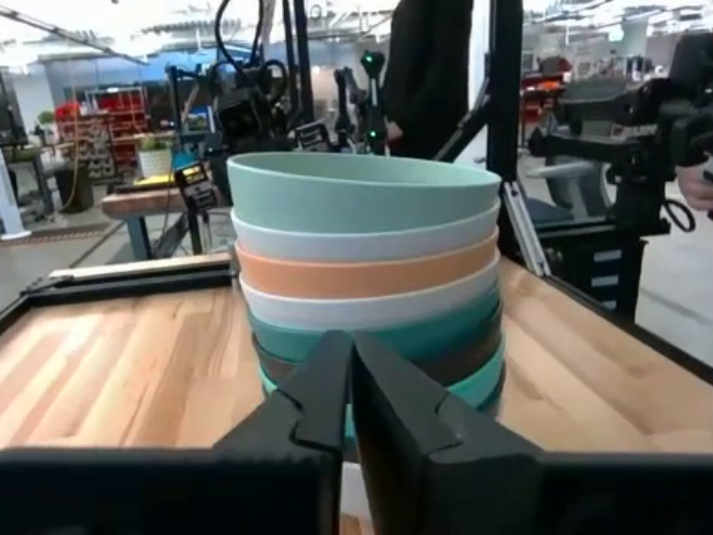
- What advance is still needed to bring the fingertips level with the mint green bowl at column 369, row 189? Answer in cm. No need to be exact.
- 11 cm
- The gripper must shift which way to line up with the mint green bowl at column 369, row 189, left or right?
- right
